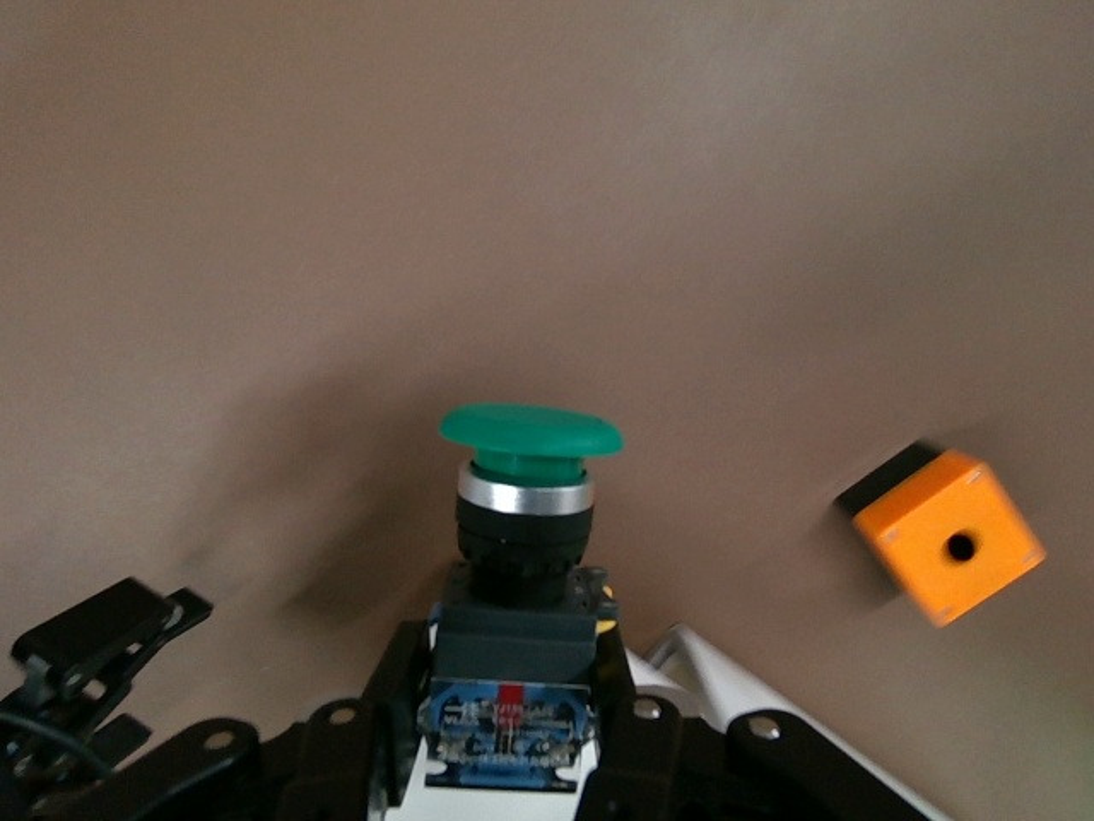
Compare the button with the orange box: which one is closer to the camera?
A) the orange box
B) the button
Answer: B)
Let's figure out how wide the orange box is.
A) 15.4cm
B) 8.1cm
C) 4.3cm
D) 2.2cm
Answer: B)
